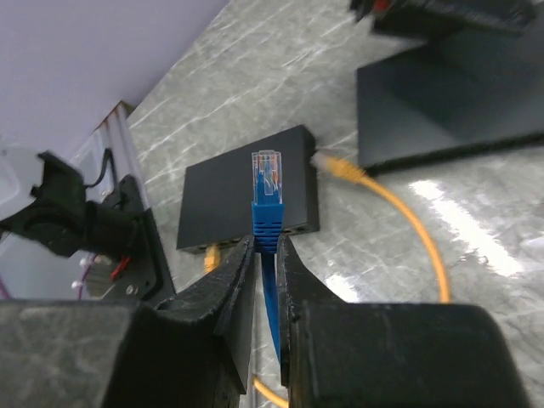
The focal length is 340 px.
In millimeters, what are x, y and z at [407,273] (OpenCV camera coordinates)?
(94, 52, 244)

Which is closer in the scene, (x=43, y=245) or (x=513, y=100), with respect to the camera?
(x=513, y=100)

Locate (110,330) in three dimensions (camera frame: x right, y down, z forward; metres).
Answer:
(-0.016, 0.012, 0.032)

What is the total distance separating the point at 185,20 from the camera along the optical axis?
56.1 cm

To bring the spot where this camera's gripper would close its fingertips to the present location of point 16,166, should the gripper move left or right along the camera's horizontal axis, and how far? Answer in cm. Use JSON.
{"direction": "left", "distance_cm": 23.5}

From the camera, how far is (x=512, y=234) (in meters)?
0.22

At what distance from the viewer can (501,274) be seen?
0.21 m

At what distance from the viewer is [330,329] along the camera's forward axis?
1.27 inches

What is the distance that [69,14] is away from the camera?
0.49 meters

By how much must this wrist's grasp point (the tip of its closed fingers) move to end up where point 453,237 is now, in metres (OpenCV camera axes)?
(0.129, 0.006, 0.085)

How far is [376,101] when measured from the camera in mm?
279

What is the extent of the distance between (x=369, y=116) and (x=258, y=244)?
0.597ft

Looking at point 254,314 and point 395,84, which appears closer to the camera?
point 395,84

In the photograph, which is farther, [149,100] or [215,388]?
[149,100]

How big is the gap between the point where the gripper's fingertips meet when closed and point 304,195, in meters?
0.14

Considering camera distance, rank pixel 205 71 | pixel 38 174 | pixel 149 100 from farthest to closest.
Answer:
pixel 149 100 → pixel 205 71 → pixel 38 174

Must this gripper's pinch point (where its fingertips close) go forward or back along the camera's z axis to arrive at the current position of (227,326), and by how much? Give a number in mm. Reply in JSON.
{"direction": "back", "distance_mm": 82}

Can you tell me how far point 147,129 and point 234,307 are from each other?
51.4 cm

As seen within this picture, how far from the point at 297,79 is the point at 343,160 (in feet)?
0.48

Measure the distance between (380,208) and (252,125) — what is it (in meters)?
0.19

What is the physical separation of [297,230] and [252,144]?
107 mm

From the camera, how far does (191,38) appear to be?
0.58 meters

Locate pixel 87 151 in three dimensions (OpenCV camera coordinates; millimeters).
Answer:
(-355, -94, 618)

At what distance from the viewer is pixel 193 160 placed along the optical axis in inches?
17.10

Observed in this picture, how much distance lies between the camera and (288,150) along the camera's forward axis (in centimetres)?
31.3

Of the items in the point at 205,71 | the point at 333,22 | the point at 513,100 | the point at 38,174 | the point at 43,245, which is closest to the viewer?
the point at 513,100

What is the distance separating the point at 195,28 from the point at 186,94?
0.16m
